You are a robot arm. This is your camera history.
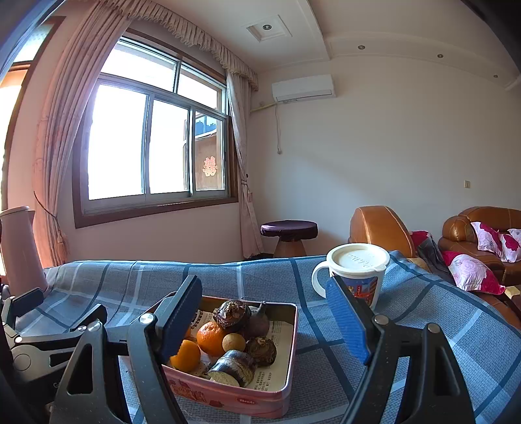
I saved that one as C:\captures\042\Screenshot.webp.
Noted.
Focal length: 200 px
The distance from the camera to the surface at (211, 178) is 2.15 meters.
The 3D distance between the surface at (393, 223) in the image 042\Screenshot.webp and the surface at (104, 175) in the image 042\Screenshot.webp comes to 1.92 meters.
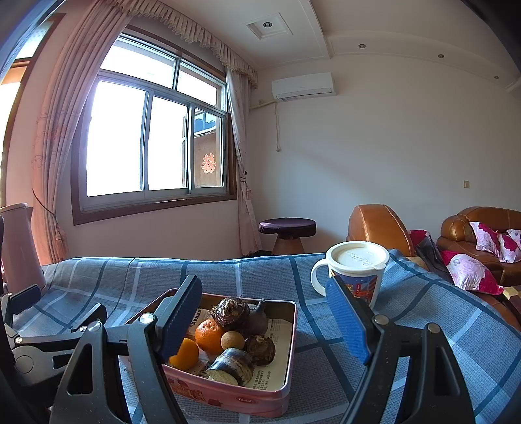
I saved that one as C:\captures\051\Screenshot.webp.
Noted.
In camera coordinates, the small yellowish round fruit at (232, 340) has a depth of 0.19 meters.
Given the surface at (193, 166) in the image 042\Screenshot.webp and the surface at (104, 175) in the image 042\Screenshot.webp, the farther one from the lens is the surface at (193, 166) in the image 042\Screenshot.webp.
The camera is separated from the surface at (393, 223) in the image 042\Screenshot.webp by 1.04 meters.
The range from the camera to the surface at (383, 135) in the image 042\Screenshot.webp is 1.90 meters.
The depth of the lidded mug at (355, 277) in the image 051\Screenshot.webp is 0.24 meters.
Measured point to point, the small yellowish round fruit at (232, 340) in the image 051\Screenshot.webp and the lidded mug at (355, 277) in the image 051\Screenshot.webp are 0.17 meters apart.
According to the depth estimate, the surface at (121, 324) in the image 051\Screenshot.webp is 0.24 meters from the camera.
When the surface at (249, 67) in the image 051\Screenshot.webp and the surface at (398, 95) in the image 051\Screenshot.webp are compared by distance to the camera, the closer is the surface at (398, 95) in the image 051\Screenshot.webp.
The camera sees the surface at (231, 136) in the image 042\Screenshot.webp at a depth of 2.24 meters.
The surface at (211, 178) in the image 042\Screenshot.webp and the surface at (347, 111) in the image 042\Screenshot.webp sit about 1.83 meters from each other.
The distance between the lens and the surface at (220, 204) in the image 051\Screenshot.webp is 2.13 meters.
